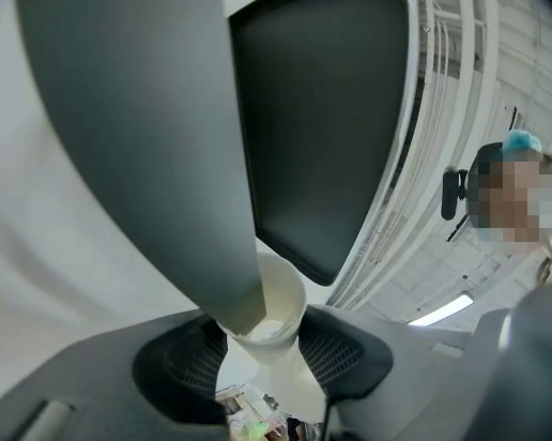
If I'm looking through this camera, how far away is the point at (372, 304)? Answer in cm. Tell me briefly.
The point at (372, 304) sits 287.7 cm from the camera.
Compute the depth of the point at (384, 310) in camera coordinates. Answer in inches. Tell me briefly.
Looking through the camera, the point at (384, 310) is about 106.7 in away.
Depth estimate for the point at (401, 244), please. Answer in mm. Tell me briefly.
The z-distance from the camera to the point at (401, 244) is 1534 mm.
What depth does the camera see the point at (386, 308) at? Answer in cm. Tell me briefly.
The point at (386, 308) is at a depth of 264.5 cm.
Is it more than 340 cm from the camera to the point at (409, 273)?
No.
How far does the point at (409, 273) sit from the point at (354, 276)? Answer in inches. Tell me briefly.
Measured in 3D, the distance from the point at (354, 276) to the point at (409, 273) is 33.5 in.
